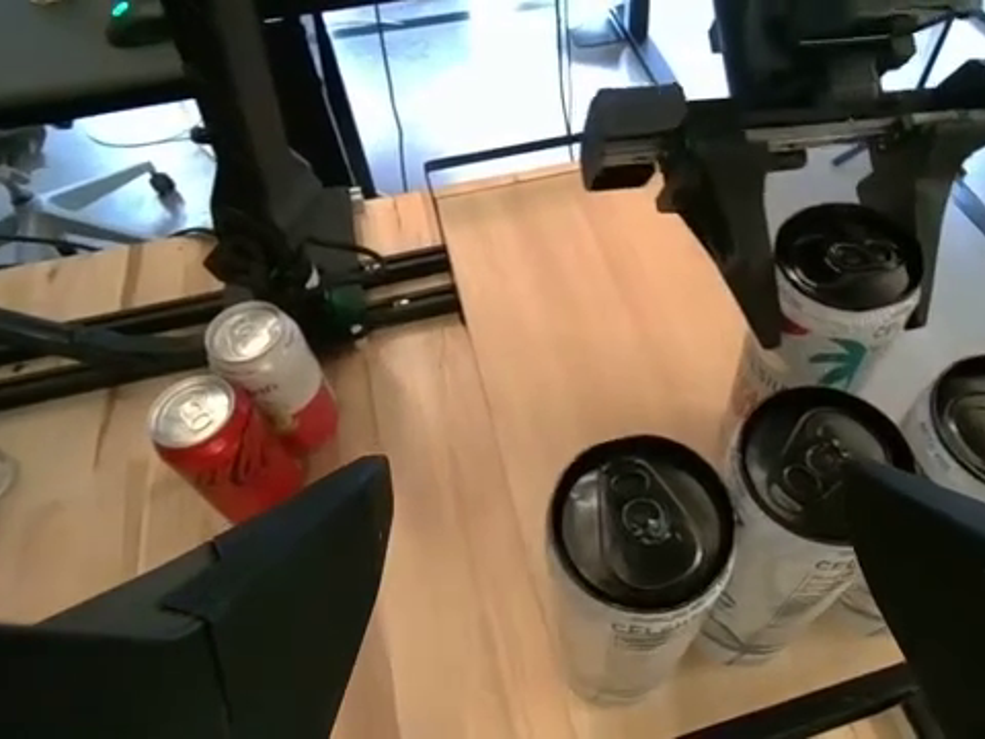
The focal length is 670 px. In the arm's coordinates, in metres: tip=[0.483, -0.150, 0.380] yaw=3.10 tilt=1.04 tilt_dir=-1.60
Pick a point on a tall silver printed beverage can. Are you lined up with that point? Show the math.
Tall silver printed beverage can: at (637, 530)
Going straight down, the gripper lands: below the image
Offset right in the image ≈ 0.007 m
Offset up in the image ≈ 0.029 m
Image right, in the arm's axes = (cos(yaw), sin(yaw)) = (cos(3.10), sin(3.10)) = (-0.999, 0.042)
Image up, in the arm's axes = (-sin(yaw), cos(yaw)) = (-0.042, -0.999)
Move = offset right × image right + offset up × image up = 0.007 × (-0.999, 0.042) + 0.029 × (-0.042, -0.999) = (-0.008, -0.029) m
New position = tip + move = (0.483, -0.150) + (-0.008, -0.029) = (0.475, -0.179) m
Length of the move = √((-0.008)² + (-0.029)²) = 0.030 m
Lined up (within 0.02 m)? 0.030 ≥ 0.02, so no
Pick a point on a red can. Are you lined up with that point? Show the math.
Red can: at (218, 444)
Going straight down, the gripper lands: below the image
Offset right in the image ≈ -0.243 m
Offset up in the image ≈ 0.173 m
Image right, in the arm's axes = (cos(yaw), sin(yaw)) = (cos(3.10), sin(3.10)) = (-0.999, 0.042)
Image up, in the arm's axes = (-sin(yaw), cos(yaw)) = (-0.042, -0.999)
Move = offset right × image right + offset up × image up = -0.243 × (-0.999, 0.042) + 0.173 × (-0.042, -0.999) = (0.235, -0.183) m
New position = tip + move = (0.483, -0.150) + (0.235, -0.183) = (0.718, -0.333) m
Length of the move = √(0.235² + (-0.183)²) = 0.298 m
Lined up (within 0.02 m)? 0.298 ≥ 0.02, so no
